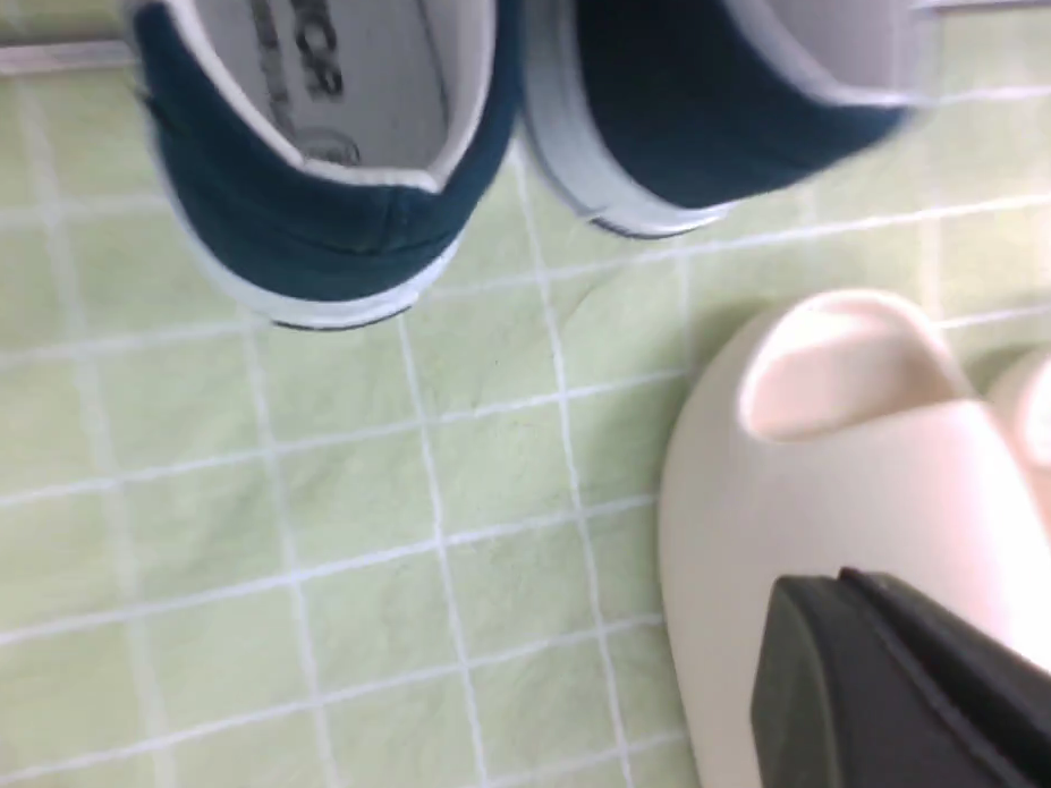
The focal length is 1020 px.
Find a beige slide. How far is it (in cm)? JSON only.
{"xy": [842, 467], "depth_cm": 28.7}
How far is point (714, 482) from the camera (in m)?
0.31
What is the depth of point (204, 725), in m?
0.30
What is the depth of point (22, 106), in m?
0.29
